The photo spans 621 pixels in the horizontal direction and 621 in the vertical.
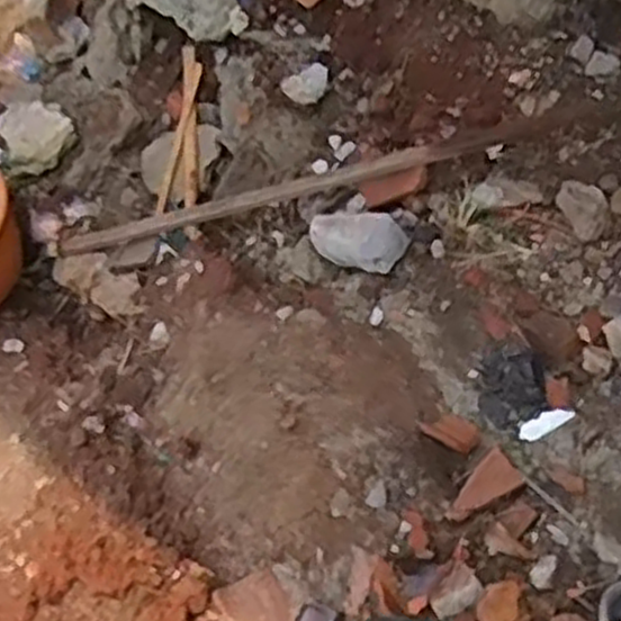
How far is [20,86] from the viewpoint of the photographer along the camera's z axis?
6.612 ft

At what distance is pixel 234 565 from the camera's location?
4.200 ft

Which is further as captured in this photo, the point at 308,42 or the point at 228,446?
the point at 308,42

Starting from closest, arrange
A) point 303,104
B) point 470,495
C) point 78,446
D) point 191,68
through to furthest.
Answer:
1. point 470,495
2. point 78,446
3. point 303,104
4. point 191,68

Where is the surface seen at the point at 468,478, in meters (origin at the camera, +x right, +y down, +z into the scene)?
(0.235, 0.250, 1.282)

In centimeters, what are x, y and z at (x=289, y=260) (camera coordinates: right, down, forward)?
(-3.5, -8.6, 155.6)

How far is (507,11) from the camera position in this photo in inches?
58.04

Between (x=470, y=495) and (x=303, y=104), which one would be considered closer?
(x=470, y=495)

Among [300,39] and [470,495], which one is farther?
[300,39]

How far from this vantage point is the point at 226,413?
54.53 inches

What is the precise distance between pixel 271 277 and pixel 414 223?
0.265 meters

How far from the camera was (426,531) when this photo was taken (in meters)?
1.237

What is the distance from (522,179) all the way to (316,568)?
69.9cm

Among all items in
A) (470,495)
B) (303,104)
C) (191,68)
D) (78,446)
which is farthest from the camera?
(191,68)

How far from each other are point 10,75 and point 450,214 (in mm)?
1104

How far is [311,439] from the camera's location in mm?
1345

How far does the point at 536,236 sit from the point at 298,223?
1.432 ft

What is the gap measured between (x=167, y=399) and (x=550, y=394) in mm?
607

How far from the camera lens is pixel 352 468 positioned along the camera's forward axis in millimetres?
1310

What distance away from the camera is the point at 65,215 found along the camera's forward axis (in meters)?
1.838

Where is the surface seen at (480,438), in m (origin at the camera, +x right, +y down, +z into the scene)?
(0.259, 0.194, 1.314)

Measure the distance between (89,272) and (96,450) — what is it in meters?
0.447

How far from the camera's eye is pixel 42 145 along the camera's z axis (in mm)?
1828
